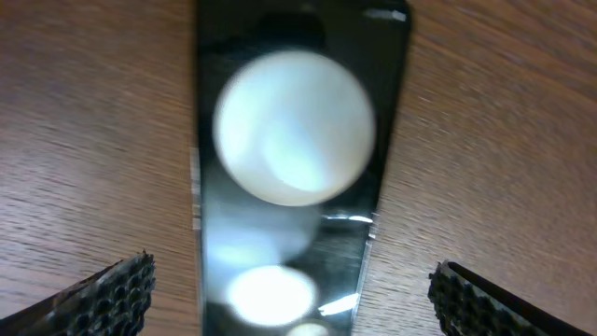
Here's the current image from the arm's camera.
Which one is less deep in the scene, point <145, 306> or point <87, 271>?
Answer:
point <145, 306>
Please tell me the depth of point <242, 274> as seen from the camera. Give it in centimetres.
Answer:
13.2 cm
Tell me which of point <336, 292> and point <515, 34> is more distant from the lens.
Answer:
point <336, 292>
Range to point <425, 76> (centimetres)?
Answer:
11.4 cm
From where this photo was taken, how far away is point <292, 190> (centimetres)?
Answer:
11.9 cm
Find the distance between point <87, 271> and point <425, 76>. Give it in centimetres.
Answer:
16.5 cm
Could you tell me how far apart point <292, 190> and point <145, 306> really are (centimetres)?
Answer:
6.2 cm
